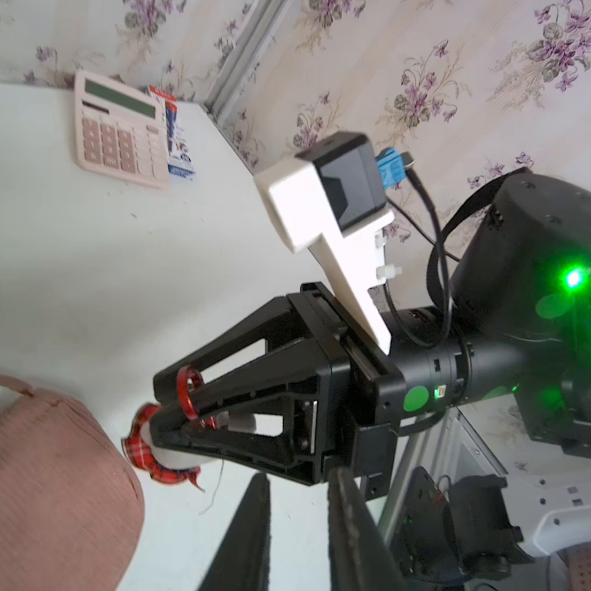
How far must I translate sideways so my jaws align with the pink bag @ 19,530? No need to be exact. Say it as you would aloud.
left: seven inches
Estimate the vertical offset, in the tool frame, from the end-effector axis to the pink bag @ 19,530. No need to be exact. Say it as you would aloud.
down: six inches
